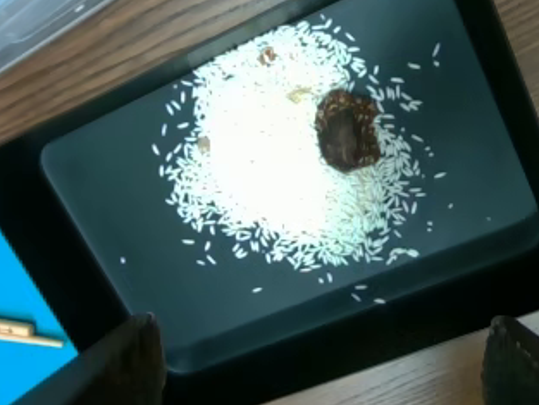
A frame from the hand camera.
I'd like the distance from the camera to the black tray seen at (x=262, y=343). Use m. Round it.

0.34

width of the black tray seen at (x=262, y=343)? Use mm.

197

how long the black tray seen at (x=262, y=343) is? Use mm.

280

